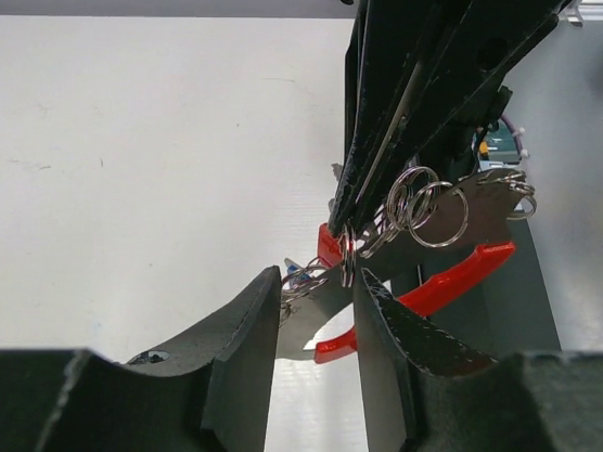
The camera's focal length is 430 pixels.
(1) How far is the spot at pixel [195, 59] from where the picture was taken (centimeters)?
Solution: 62.4 centimeters
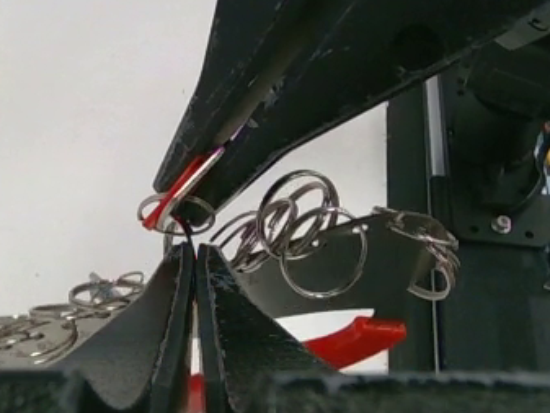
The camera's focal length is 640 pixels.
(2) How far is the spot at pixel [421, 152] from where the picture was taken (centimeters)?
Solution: 54.7 centimeters
